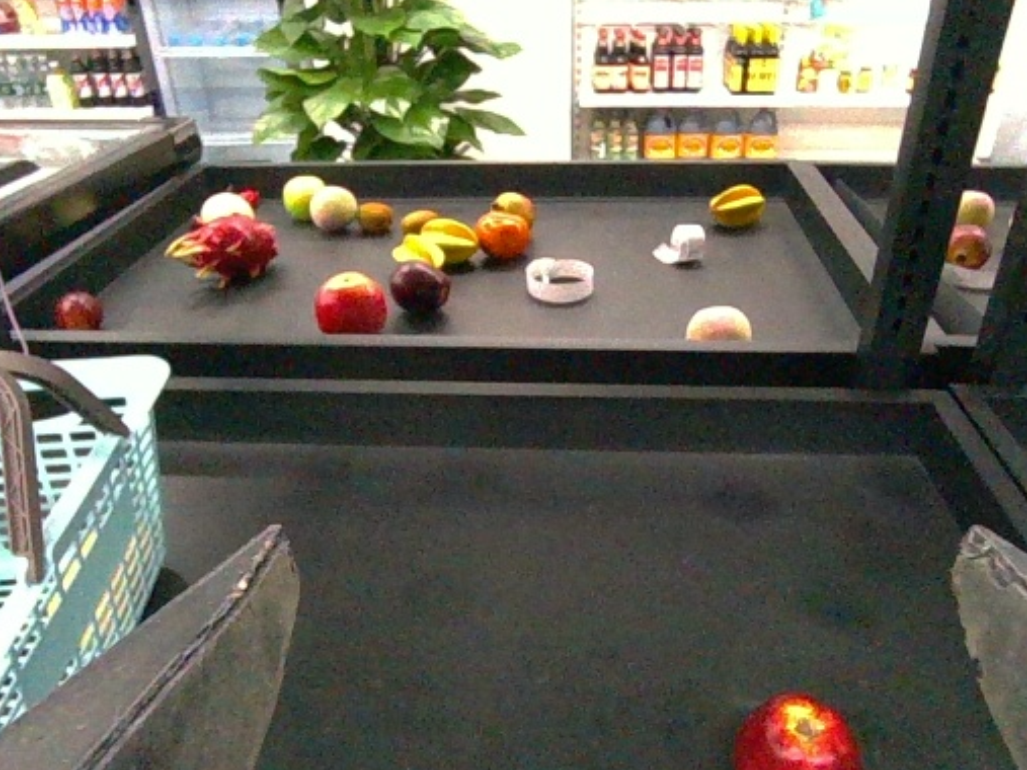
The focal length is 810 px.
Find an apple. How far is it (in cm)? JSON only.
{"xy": [799, 762], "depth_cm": 48.2}
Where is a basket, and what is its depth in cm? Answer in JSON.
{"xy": [15, 535], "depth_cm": 43.2}
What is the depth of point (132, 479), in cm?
59.7
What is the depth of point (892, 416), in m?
0.83
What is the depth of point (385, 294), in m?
1.18
